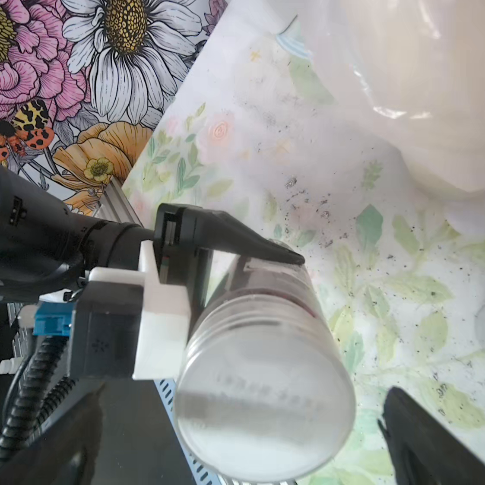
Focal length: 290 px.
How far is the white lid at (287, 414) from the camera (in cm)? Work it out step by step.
True size ~ 6.1 cm
Endpoints: (185, 366), (344, 442)
Size in the image = sqrt((344 - 185)**2 + (442 - 366)**2) = 176 px
Distance = focal length * true size / size in the image = 290 * 6.1 / 176 = 10.1 cm
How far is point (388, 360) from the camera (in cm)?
30.4
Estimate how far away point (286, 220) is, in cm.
40.2
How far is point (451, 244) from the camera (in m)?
0.291
